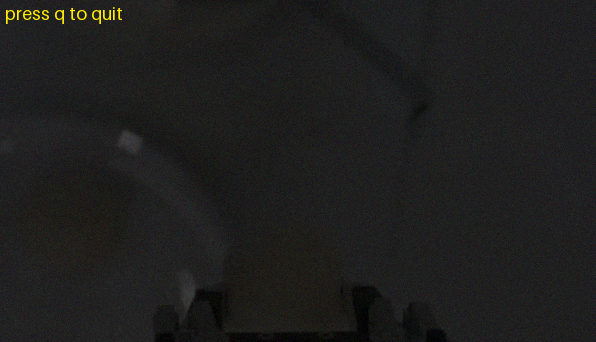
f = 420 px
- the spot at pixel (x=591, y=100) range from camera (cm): 61.5
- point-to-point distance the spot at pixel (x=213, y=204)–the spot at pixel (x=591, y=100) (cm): 55.8
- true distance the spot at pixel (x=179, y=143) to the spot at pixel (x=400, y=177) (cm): 24.6
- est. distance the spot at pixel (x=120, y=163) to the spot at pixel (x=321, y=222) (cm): 20.3
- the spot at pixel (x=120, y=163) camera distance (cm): 34.4
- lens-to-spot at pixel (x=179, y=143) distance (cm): 37.4
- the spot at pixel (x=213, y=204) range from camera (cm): 37.8
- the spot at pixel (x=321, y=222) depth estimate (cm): 43.0
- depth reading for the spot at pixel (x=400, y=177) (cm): 47.6
